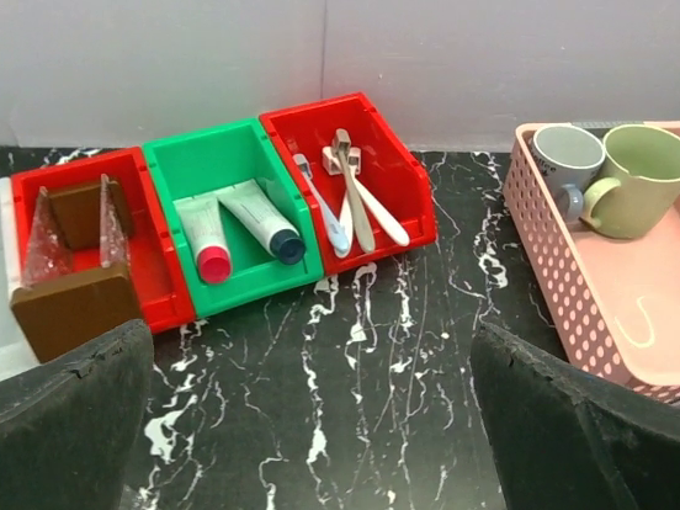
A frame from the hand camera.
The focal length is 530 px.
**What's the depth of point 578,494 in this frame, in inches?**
3.5 in.

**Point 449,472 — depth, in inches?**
16.2 in.

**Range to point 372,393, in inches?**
17.7 in.

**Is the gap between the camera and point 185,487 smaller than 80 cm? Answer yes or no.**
Yes.

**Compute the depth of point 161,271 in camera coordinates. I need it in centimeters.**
50.9 cm.

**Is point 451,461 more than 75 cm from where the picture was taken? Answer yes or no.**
No.

